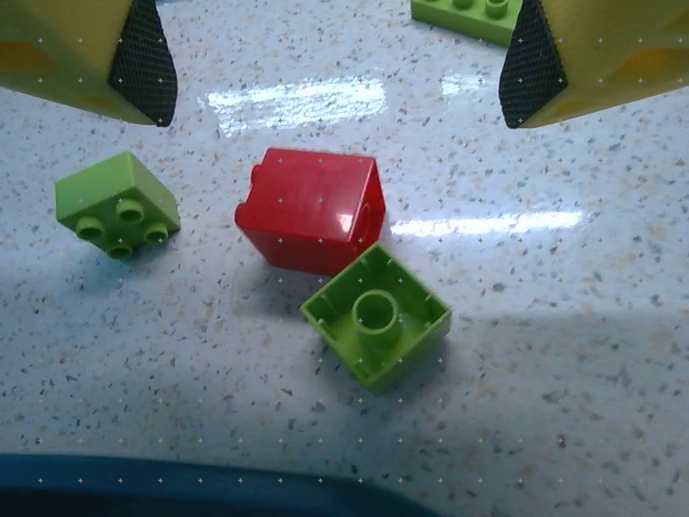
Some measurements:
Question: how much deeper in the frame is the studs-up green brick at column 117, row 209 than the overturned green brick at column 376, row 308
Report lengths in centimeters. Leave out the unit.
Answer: 2.6

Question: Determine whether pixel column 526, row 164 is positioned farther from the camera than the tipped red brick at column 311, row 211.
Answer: yep

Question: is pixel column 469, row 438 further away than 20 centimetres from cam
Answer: nope

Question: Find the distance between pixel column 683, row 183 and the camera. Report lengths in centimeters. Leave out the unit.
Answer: 14.1

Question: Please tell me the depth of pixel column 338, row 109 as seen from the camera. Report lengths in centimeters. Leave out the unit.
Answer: 18.7

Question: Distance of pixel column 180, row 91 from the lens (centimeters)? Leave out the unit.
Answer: 21.5

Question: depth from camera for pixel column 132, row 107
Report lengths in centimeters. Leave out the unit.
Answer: 7.7

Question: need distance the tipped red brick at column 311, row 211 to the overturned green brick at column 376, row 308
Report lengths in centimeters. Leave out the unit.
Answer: 3.5

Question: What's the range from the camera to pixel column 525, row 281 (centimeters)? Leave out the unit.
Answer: 13.8

